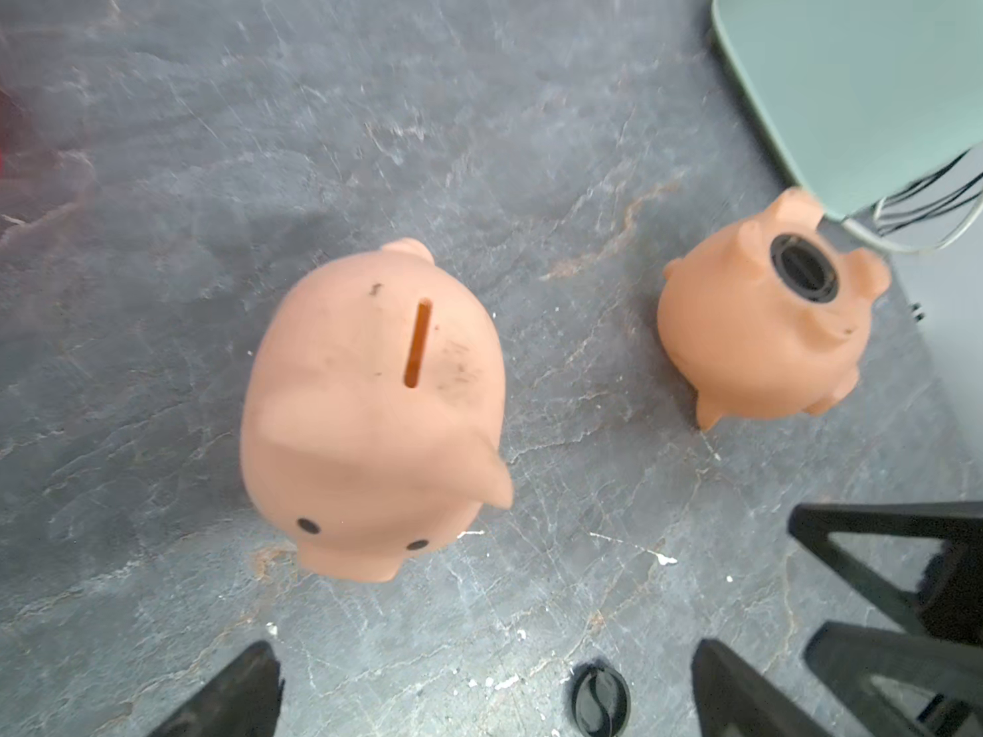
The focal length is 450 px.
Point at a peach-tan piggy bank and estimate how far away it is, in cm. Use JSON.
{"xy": [375, 402], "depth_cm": 13.6}
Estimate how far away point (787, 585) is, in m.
0.322
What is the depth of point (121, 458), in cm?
19.3
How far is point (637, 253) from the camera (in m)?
0.334
